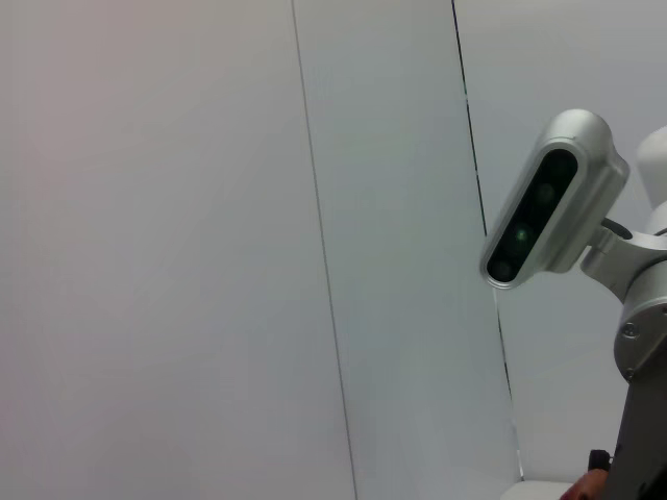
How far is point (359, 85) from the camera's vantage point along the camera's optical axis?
0.770 meters

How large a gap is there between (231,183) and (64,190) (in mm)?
163

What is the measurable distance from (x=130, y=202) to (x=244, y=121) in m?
0.157

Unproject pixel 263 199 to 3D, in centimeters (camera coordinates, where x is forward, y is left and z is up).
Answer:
(64.1, 6.4, 5.4)

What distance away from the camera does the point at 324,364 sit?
0.679m

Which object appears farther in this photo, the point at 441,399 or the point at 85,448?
the point at 441,399

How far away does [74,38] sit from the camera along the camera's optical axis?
1.691 feet

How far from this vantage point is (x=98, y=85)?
0.525 meters

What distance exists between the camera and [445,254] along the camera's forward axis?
0.862 meters

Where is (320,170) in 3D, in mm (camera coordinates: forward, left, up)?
(706, 7, 92)

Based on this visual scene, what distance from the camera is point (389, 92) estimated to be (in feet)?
2.658

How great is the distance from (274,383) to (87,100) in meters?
0.309

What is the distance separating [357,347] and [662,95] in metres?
0.494

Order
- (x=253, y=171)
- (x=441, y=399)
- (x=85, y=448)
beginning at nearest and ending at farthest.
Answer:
(x=85, y=448)
(x=253, y=171)
(x=441, y=399)

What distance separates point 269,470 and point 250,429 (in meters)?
0.045

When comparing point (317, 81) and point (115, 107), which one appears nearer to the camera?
point (115, 107)

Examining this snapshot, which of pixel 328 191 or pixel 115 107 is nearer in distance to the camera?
pixel 115 107

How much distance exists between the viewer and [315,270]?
684 mm

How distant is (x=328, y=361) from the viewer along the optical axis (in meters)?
0.683

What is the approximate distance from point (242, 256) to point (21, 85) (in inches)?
9.29

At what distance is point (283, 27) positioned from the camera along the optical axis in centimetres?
68.9

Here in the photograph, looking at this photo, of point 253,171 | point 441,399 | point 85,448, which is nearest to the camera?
point 85,448

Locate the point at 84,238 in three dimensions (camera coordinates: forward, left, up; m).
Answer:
(0.503, 0.190, 0.012)
